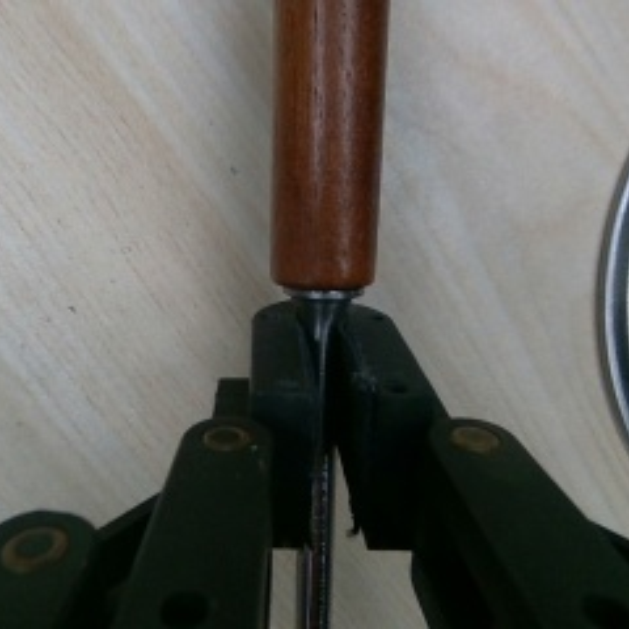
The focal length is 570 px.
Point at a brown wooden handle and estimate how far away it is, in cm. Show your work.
Pixel: (331, 32)
Endpoints: (273, 144), (381, 146)
Size in pixels = √((381 − 273)² + (146 − 144)²) = 108 px
Real size ≈ 1.5 cm
Depth = focal length × real size ÷ size in pixels = 570 × 1.5 ÷ 108 = 7.9 cm
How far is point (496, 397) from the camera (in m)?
0.130
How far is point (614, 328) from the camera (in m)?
0.128
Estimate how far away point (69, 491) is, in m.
0.121
